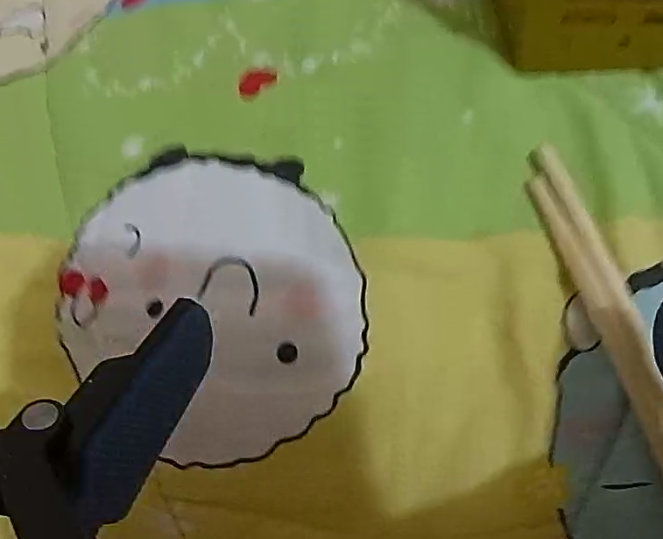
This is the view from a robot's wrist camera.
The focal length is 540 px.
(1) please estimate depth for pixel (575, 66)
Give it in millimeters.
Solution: Its depth is about 164 millimeters.
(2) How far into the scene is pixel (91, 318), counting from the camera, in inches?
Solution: Looks like 5.9 inches.
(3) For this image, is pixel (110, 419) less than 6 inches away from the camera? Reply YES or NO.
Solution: YES
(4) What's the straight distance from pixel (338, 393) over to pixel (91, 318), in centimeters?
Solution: 7.5 centimeters or so.
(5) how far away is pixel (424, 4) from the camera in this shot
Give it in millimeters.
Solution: 189 millimeters, roughly.
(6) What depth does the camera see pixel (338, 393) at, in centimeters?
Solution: 13.0 centimeters, roughly.
